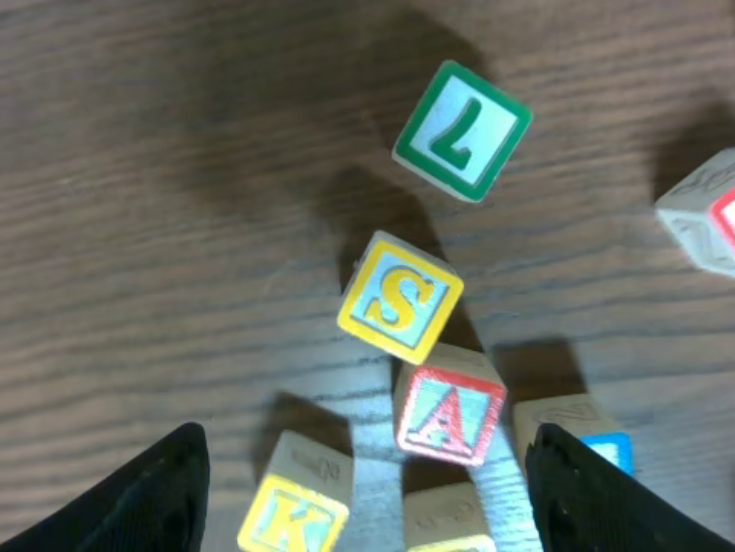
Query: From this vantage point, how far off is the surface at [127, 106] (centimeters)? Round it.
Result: The depth is 17 cm.
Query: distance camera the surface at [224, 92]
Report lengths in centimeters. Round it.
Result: 17 cm from the camera.
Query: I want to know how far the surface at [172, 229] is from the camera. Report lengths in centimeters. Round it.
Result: Estimated at 18 cm.
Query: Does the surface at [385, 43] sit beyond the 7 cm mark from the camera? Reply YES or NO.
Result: YES
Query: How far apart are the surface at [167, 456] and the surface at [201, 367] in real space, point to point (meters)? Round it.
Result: I'd say 0.11 m.
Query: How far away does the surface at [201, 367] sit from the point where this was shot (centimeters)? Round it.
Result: Roughly 19 cm from the viewpoint.
